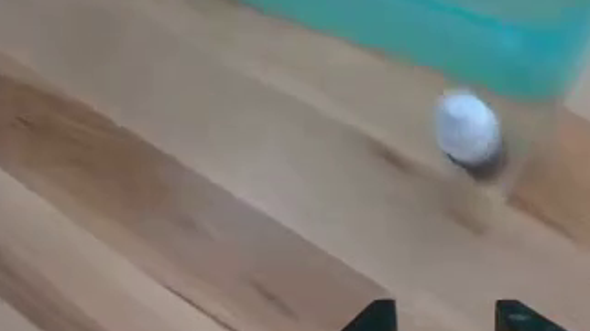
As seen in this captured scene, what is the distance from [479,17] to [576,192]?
0.240 feet

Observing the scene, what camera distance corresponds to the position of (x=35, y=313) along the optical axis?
26.1 cm

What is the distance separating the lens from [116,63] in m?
0.277

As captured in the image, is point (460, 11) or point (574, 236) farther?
point (460, 11)

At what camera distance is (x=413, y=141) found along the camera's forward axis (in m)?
0.209

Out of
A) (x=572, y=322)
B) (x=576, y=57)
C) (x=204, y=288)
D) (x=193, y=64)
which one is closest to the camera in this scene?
(x=572, y=322)

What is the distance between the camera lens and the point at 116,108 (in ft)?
0.887

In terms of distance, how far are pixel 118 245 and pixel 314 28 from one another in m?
0.117

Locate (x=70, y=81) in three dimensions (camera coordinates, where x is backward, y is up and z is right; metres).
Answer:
(-0.285, 0.036, -0.096)

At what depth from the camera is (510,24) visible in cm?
20.7

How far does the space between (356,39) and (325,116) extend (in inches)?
1.25

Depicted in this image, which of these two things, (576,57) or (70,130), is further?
(70,130)

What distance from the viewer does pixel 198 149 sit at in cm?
24.7

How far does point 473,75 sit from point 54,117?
18.5cm

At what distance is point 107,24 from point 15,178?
79mm

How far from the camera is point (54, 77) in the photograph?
29.0cm

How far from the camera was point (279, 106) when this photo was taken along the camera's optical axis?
236mm

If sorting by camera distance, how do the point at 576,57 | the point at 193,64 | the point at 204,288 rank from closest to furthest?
the point at 576,57 < the point at 204,288 < the point at 193,64

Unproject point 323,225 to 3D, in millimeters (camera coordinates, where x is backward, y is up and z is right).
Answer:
(-216, -22, 11)

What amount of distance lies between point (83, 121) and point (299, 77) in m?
0.102

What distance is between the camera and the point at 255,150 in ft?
0.774

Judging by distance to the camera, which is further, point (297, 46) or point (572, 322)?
point (297, 46)

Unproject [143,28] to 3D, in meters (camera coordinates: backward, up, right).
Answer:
(-0.275, 0.058, -0.063)
